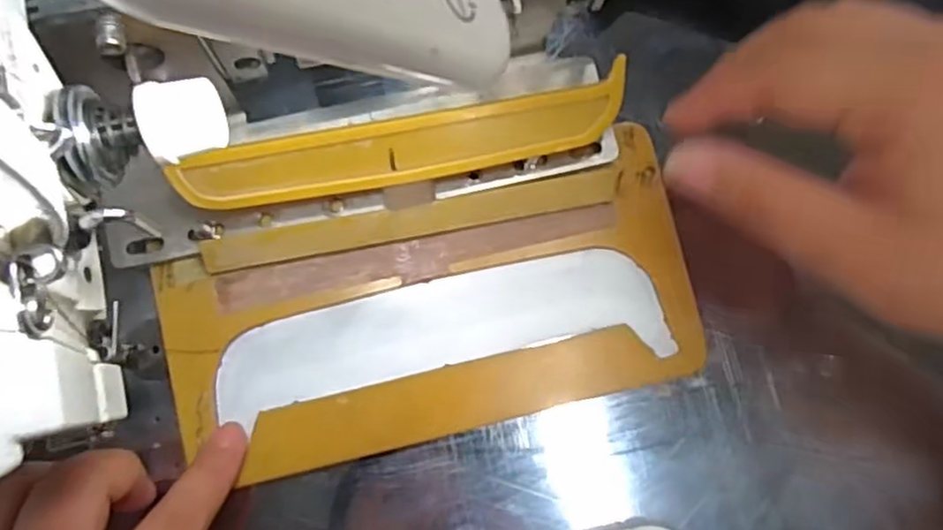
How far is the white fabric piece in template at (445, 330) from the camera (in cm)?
30.7
